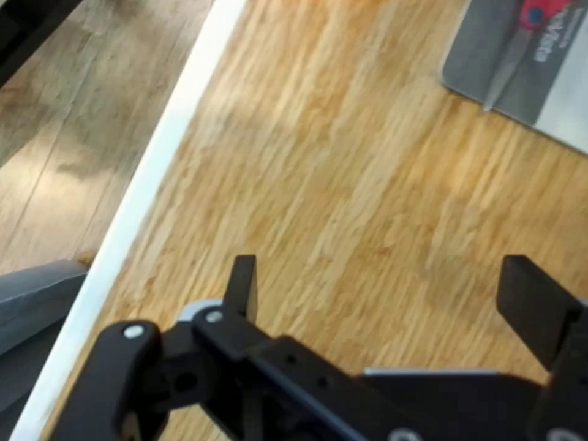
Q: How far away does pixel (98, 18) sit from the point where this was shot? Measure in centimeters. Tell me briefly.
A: Pixel (98, 18) is at a depth of 97.1 centimeters.
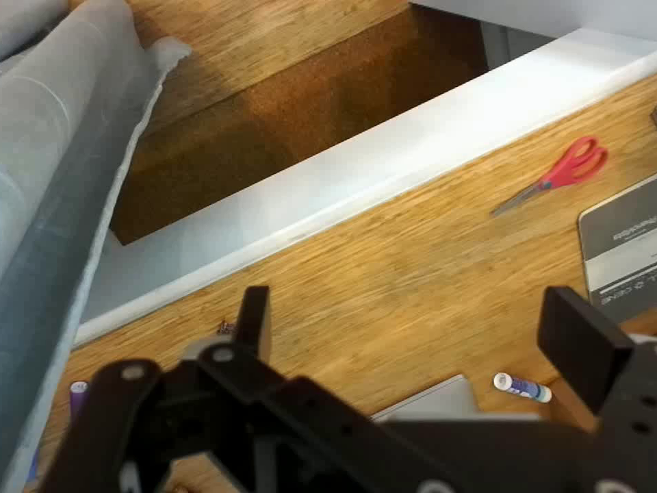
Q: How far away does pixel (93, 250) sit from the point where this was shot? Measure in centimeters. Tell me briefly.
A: Pixel (93, 250) is at a depth of 24.9 centimeters.
